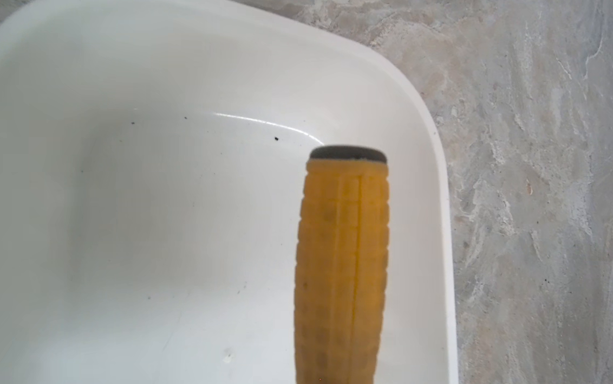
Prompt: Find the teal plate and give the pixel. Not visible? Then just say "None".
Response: None

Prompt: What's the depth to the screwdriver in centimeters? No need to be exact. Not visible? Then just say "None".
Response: 7 cm

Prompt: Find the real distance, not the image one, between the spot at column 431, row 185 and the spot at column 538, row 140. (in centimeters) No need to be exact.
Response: 19 cm

